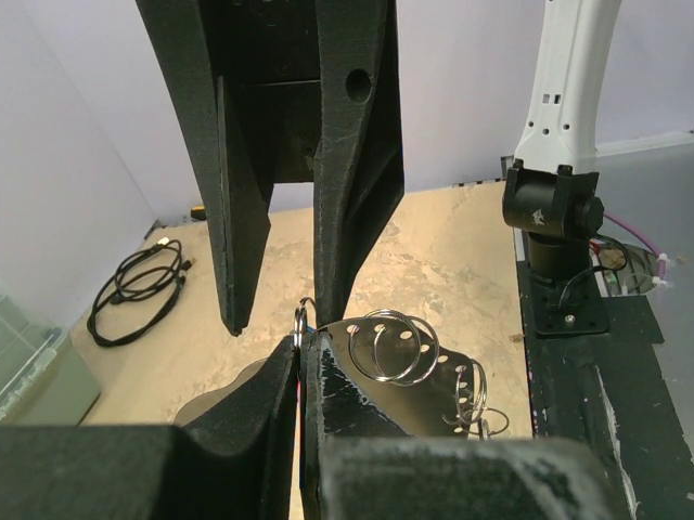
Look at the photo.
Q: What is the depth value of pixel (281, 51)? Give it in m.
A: Maybe 0.156 meters.
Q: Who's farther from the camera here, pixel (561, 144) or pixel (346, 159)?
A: Pixel (561, 144) is further away.
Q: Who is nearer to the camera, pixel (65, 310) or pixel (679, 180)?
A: Going with pixel (679, 180).
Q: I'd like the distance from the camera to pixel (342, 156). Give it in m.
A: The depth is 0.142 meters.
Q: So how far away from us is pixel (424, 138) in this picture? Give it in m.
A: Roughly 0.791 meters from the viewpoint.
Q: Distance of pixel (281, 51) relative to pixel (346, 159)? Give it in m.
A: approx 0.047 meters
